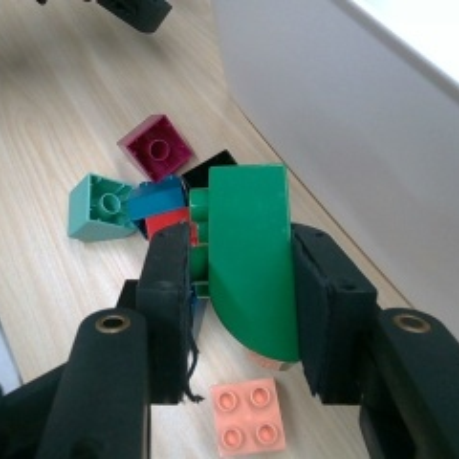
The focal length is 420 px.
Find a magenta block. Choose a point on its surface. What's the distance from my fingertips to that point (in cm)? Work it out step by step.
Where the fingertips would meet: pixel (233, 253), depth ≈ 11.2 cm
Magenta block: pixel (153, 144), depth ≈ 26.6 cm
Forward = object depth - fingertip depth = 26.6 - 11.2 = 15.4 cm
Right of the fingertips ≈ -3.8 cm
Down from the fingertips ≈ -6.1 cm
Straight-line distance = √(forward² + right² + down²) = √(15.4² + (-3.8)² + (-6.1)²) = 17.0 cm
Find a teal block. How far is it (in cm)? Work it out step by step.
Pixel: (100, 222)
Edges: (101, 176), (101, 240)
Apparent size = 240 - 176 = 64 px
Real size ≈ 3.8 cm
Depth = focal length · real size / apparent size = 420 · 3.8 / 64 = 24.9 cm
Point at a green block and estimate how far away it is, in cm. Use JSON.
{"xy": [247, 209], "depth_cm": 10.8}
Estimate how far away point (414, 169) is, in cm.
13.6
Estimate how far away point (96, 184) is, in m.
0.250
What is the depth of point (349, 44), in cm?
12.6
